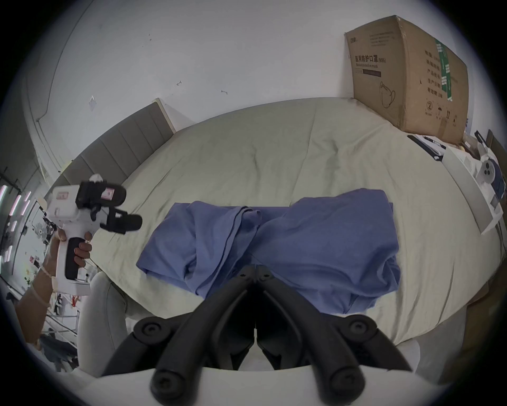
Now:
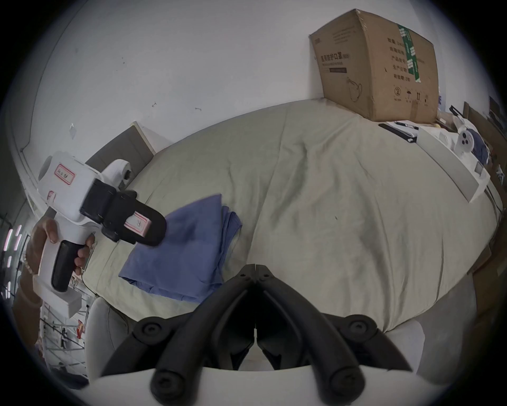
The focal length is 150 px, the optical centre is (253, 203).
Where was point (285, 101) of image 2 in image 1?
[314, 95]
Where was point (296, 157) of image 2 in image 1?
[326, 155]
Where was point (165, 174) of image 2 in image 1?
[185, 153]
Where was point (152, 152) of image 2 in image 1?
[172, 130]
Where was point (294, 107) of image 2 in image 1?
[324, 104]
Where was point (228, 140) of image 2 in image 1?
[254, 127]
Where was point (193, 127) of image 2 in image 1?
[217, 109]
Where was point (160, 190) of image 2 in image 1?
[178, 168]
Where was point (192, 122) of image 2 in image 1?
[216, 104]
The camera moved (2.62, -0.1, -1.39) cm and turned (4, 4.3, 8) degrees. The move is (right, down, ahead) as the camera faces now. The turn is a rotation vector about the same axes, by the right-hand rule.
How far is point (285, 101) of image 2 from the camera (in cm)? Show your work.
Same point in image 1: (314, 95)
Lens distortion: too large to triangulate
Depth by eye: about 89.0 cm
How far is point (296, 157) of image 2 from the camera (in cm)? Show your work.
Same point in image 1: (326, 155)
Lens distortion: too large to triangulate
Depth by eye: about 36.1 cm
